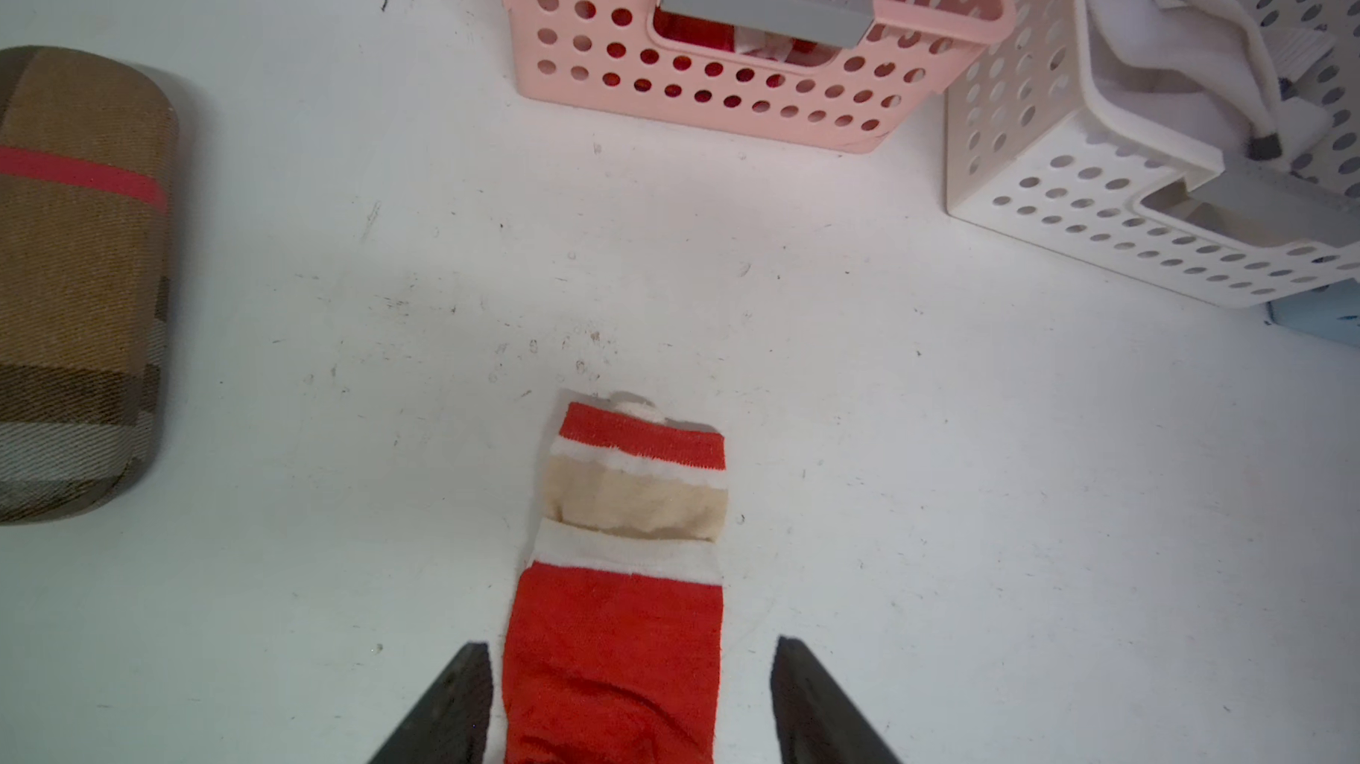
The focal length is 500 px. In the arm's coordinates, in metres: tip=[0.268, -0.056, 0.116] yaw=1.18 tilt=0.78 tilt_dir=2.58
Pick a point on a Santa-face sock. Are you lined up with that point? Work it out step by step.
Santa-face sock: pixel (613, 610)
Where the gripper would land if lowered straight down: (591, 608)
Offset right in the image: about 0.009 m
Offset up in the image: about -0.001 m
Image right, in the arm's axes = (cos(yaw), sin(yaw)) = (cos(1.18), sin(1.18)) = (0.381, 0.925)
Image up, in the arm's axes = (-sin(yaw), cos(yaw)) = (-0.925, 0.381)
Move = offset right * image right + offset up * image up = 0.009 * (0.381, 0.925) + (-0.001) * (-0.925, 0.381) = (0.004, 0.008) m
Target = tip + move = (0.268, -0.056) + (0.004, 0.008) = (0.272, -0.048) m
Length of the move = sqrt(0.004^2 + 0.008^2) = 0.009 m
Lined up (within 0.02 m)? 0.009 < 0.02, so yes
